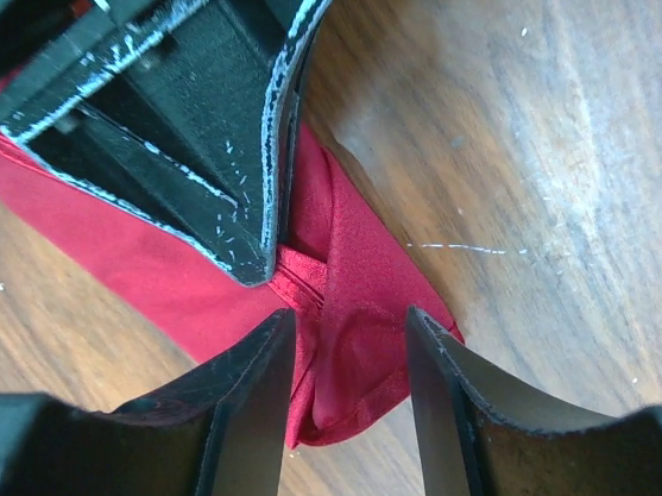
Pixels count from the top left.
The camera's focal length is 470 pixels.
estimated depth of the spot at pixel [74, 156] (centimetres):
12
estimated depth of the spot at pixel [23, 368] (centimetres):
22
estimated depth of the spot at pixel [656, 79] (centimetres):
13
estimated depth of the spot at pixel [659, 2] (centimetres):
12
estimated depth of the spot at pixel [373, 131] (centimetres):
15
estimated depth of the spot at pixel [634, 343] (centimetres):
15
